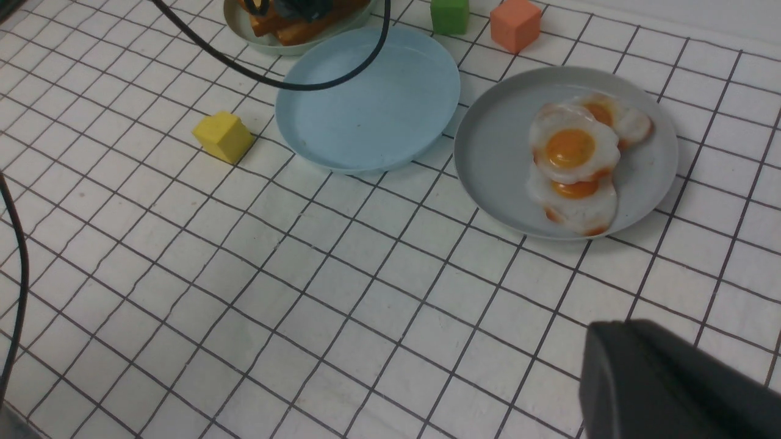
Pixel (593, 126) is 2.4 cm above the tabletop.
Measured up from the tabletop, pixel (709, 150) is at 0.0 cm.
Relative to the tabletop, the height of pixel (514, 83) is 1.5 cm.
